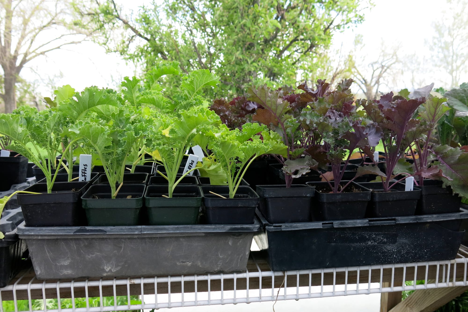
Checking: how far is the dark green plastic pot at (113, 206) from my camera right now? I'd say 53.2 centimetres.
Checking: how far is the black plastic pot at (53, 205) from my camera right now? I'd say 53.1 centimetres.
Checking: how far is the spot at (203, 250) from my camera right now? I'd say 56.0 centimetres.
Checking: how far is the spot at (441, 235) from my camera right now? I'd say 62.2 centimetres.
